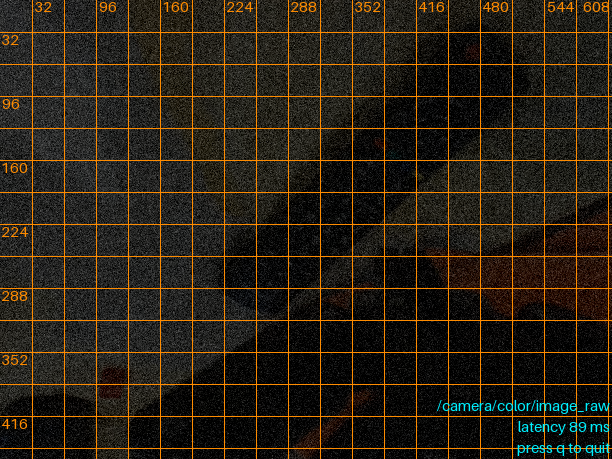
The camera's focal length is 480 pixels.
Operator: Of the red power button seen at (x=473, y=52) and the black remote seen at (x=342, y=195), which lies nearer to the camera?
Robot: Of the black remote seen at (x=342, y=195) and the red power button seen at (x=473, y=52), the one nearer the lens is the red power button.
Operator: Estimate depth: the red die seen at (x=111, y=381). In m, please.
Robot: The distance between the camera and the red die seen at (x=111, y=381) comes out to 0.354 m.
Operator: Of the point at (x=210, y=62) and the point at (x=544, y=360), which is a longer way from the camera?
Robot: Of the point at (x=210, y=62) and the point at (x=544, y=360), the more distant from the viewpoint is the point at (x=210, y=62).
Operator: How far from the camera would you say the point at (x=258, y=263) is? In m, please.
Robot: The distance from the camera to the point at (x=258, y=263) is 0.297 m.
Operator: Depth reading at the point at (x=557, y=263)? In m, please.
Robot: In this image, the depth of the point at (x=557, y=263) is roughly 0.279 m.
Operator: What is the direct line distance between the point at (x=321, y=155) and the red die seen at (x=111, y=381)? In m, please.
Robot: Taking depth into account, the point at (x=321, y=155) and the red die seen at (x=111, y=381) are 0.229 m apart.
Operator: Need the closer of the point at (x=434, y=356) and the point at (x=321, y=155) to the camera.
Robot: The point at (x=434, y=356) and the point at (x=321, y=155) differ in depth, and the closer of them is the point at (x=434, y=356).
